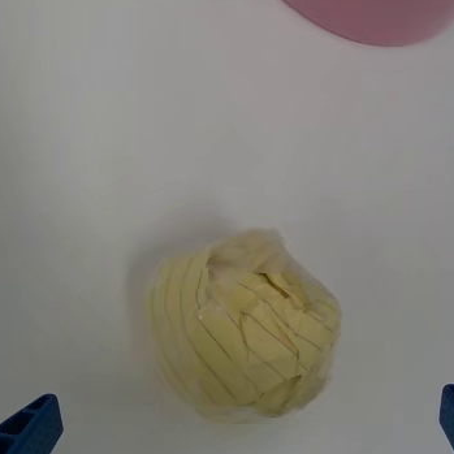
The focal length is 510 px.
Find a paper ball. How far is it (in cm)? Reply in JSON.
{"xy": [245, 321], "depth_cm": 15.2}
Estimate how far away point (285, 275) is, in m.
0.163
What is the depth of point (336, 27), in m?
0.259
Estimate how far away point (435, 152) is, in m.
0.265
